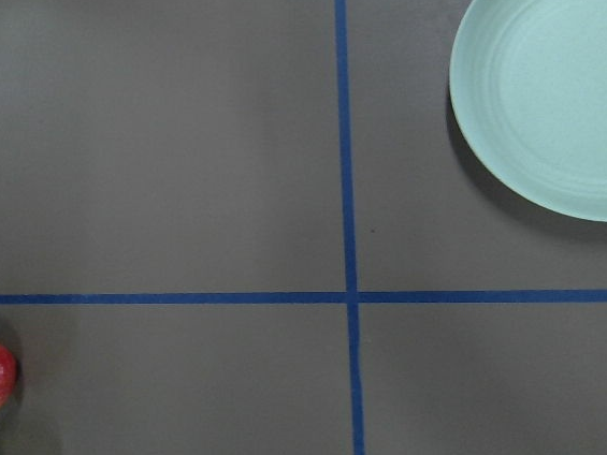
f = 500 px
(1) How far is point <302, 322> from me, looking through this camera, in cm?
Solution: 45.2 centimeters
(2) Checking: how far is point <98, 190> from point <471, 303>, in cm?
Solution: 37.6 centimeters
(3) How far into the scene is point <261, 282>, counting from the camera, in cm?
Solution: 46.2 centimeters
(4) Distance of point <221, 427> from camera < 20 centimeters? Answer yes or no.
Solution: no
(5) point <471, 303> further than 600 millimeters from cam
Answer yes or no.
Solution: no
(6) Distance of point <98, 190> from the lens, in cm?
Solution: 50.7 centimeters
